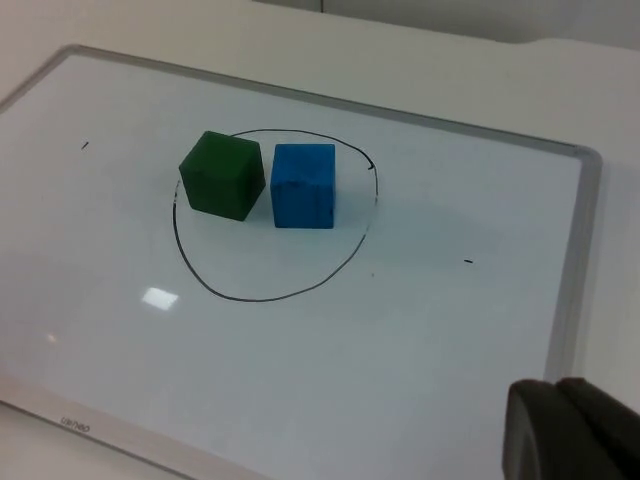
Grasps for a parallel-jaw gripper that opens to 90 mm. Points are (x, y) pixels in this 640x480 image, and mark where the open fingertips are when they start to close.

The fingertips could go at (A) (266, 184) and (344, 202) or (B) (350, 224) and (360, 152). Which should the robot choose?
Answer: A

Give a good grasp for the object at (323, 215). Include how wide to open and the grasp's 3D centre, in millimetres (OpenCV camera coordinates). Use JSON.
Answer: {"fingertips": [[262, 191], [347, 191]], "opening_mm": 71, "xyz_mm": [-12, -55, 508]}

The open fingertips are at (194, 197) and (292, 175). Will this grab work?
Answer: No

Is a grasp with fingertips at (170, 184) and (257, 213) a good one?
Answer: Yes

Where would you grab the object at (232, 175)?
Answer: [[174, 193], [266, 159]]

